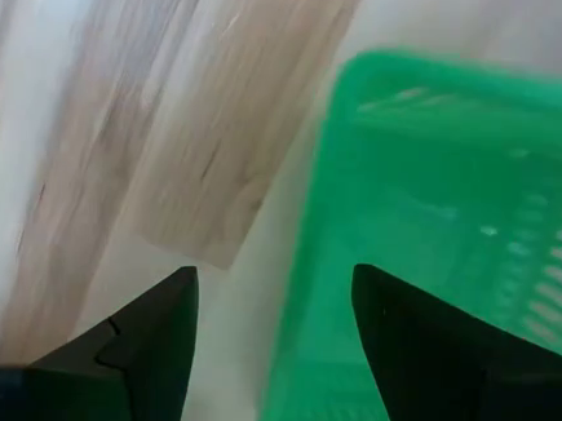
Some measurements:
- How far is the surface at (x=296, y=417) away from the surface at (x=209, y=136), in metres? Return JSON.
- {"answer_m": 0.123}
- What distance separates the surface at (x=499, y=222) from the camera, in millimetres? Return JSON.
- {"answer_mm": 163}
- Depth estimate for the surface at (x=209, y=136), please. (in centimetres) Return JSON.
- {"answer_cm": 13.7}
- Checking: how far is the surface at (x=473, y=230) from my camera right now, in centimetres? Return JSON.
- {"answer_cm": 16.3}
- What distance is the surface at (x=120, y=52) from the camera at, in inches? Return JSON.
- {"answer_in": 4.9}
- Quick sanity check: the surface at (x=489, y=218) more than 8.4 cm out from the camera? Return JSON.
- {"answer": true}
